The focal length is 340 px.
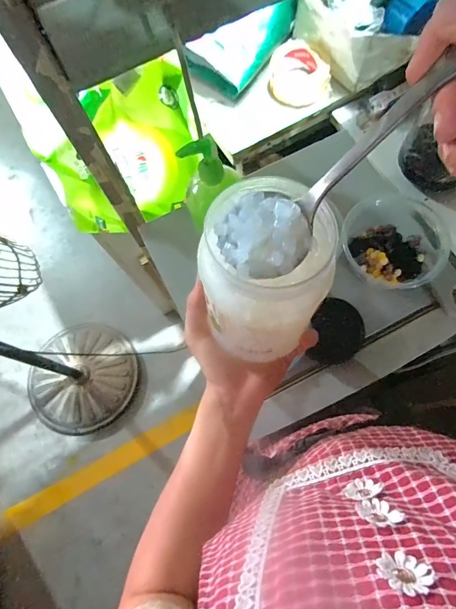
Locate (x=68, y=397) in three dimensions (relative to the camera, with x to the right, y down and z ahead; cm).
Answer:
(-57.4, 34.6, 126.5)

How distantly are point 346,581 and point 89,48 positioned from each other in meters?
0.503

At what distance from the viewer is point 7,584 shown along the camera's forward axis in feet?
3.641

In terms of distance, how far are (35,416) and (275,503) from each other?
1.323 metres

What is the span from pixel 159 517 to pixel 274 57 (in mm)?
787

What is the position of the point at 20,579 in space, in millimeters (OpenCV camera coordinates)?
(-693, 926, 1119)

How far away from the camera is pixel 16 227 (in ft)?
5.256

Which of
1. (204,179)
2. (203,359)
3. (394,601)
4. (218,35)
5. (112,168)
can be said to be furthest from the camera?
(218,35)

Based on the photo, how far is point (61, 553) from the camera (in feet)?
3.914

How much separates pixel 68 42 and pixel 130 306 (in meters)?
1.226

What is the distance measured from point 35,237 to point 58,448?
89.0cm

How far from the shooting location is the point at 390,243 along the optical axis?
19.01 inches

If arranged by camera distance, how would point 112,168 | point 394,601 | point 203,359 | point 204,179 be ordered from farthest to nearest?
point 112,168
point 204,179
point 203,359
point 394,601

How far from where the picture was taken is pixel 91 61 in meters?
0.398

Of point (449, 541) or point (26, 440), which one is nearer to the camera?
point (449, 541)

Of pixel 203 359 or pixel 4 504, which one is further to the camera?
pixel 4 504

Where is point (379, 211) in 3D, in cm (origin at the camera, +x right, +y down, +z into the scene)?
(23.1, -13.8, 52.0)

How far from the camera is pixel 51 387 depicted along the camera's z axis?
1.308 m

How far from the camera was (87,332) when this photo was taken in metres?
1.415

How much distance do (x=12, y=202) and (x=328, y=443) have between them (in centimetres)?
180.3

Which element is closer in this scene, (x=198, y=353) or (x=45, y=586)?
(x=198, y=353)

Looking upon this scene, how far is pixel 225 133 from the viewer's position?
730 mm

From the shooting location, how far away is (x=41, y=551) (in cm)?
116.4
